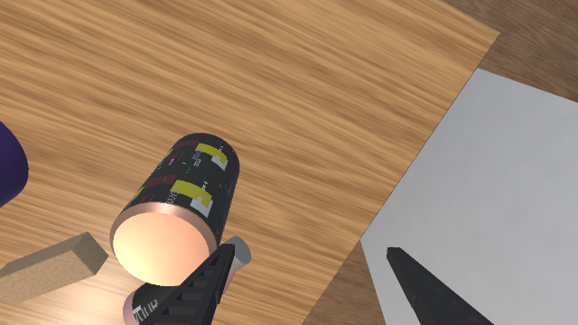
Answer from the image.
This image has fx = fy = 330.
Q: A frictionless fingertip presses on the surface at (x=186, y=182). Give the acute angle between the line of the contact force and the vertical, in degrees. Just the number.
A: 90
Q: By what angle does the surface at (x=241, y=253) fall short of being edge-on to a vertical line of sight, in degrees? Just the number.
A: 0
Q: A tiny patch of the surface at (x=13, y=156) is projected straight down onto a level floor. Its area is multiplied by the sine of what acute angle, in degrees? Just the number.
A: 0
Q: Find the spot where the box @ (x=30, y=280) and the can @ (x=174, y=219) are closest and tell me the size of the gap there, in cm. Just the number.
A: 12.0
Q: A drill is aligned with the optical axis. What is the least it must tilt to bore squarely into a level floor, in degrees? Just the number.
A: 26
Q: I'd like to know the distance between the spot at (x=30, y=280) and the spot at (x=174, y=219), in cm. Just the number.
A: 25.8
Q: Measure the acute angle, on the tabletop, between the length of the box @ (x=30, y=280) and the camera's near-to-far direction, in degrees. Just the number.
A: 68
